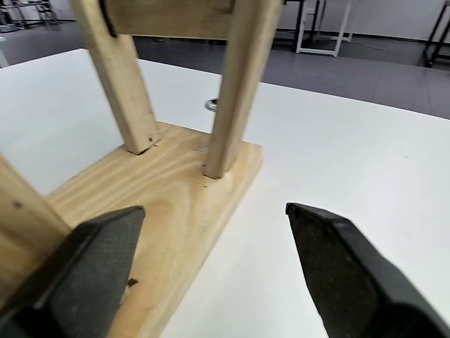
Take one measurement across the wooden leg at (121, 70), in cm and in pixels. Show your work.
Real size ~ 3.2 cm
Edge pixels: (100, 79), (137, 64)
Size in the image = sqrt((137 - 100)**2 + (79 - 64)**2) = 40 px
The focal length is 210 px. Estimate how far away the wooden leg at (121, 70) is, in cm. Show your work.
Distance from the camera = focal length * real size / size in the image = 210 * 3.2 / 40 = 16.8 cm
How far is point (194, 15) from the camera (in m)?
0.131
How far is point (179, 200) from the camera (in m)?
0.163
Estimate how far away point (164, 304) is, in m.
0.114
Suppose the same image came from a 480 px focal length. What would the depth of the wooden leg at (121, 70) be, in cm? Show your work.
Distance from the camera = focal length * real size / size in the image = 480 * 3.2 / 40 = 38.4 cm
